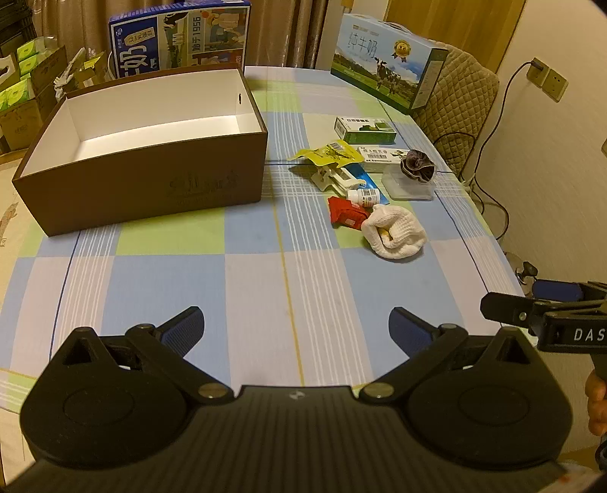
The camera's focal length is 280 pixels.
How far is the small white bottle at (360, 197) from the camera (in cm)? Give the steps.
Physical size ~ 4.9 cm
Opposite edges: (347, 197), (380, 197)
Size in the image = 380 - 347 = 33 px
Distance = focal length * physical size / size in the image = 280 * 4.9 / 33 = 41.6 cm
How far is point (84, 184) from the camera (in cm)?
26.7
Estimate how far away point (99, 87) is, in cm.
36.3
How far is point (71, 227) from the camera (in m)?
0.31
